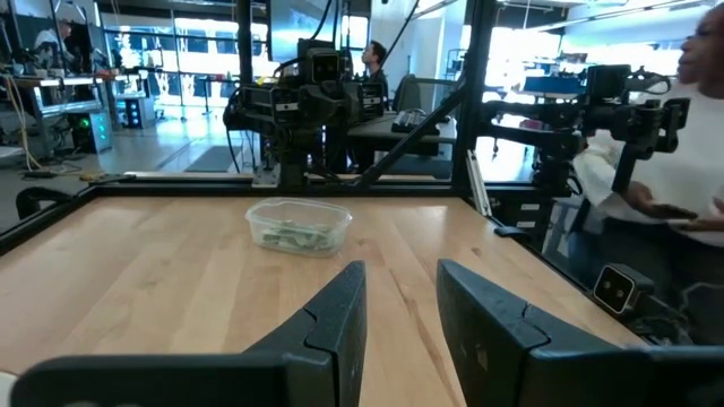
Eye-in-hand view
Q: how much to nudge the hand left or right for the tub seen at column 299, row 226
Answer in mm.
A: 102 to the left
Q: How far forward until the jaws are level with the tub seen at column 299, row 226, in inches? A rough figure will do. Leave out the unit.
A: 15
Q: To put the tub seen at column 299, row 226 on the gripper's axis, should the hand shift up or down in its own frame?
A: down
